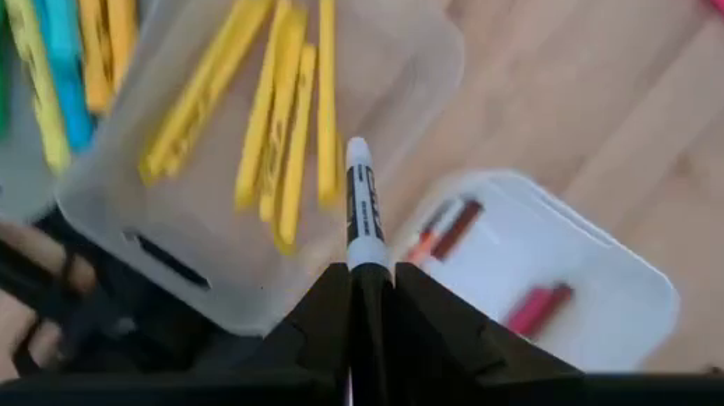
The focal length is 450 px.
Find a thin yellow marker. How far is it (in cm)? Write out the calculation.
Pixel: (294, 29)
Edges: (267, 222), (296, 9)
Apparent span = sqrt((296 - 267)^2 + (222 - 9)^2) = 215 px
True span ≈ 14.1 cm
Depth = focal length * true span / apparent span = 450 * 14.1 / 215 = 29.5 cm
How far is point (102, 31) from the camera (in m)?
0.276
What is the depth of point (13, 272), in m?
0.317
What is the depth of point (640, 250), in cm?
32.2
